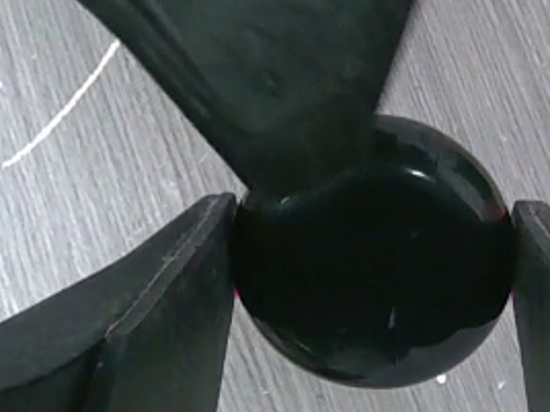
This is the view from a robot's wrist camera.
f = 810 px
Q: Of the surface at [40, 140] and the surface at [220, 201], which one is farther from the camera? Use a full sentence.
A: Of the two, the surface at [220, 201] and the surface at [40, 140], the farther is the surface at [40, 140].
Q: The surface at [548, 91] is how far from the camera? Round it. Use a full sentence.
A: The depth of the surface at [548, 91] is 33 cm.
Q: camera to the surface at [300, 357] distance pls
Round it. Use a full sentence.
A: The surface at [300, 357] has a depth from the camera of 14 cm.
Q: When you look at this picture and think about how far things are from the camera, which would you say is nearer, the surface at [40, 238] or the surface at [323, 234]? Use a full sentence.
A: Looking at the surface at [40, 238] and the surface at [323, 234], what sits nearer the lens is the surface at [323, 234].
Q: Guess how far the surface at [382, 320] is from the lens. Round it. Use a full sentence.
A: The surface at [382, 320] has a depth from the camera of 14 cm.
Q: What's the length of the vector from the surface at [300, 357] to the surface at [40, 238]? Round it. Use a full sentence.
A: Taking depth into account, the surface at [300, 357] and the surface at [40, 238] are 19 cm apart.
